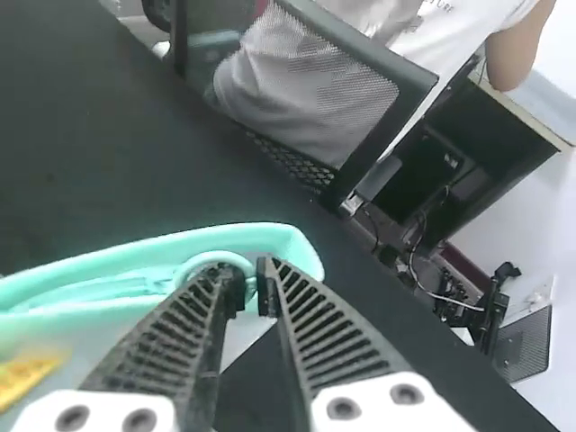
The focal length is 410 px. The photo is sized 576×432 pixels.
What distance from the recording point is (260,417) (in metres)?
0.335

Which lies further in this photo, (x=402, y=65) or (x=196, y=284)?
(x=402, y=65)

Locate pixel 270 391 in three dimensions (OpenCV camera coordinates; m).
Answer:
(-0.011, 0.157, 0.353)

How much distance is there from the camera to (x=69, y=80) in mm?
500

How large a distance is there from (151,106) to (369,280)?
0.354 metres

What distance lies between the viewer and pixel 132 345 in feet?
0.288

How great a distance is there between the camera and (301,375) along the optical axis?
0.083 meters

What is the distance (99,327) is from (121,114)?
16.56 inches

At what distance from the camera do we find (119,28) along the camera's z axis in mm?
622

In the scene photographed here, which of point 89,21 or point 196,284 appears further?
point 89,21

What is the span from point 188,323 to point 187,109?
505 mm

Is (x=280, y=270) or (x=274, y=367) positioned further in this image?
(x=274, y=367)

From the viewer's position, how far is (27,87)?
0.463 meters

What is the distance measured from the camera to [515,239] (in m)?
1.552

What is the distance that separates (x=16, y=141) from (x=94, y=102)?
0.112m

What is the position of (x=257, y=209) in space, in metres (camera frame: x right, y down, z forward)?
(-0.030, -0.001, 0.493)

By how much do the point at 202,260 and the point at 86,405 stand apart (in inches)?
2.60

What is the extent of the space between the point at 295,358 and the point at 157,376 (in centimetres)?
2.8

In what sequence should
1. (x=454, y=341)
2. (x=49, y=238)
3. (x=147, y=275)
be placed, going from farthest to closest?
(x=454, y=341) → (x=49, y=238) → (x=147, y=275)

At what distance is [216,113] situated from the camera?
582 millimetres

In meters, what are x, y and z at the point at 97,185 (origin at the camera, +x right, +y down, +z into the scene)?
(-0.186, -0.024, 0.412)

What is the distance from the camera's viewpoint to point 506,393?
47.2cm

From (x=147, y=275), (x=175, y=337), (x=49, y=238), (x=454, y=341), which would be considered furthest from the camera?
(x=454, y=341)
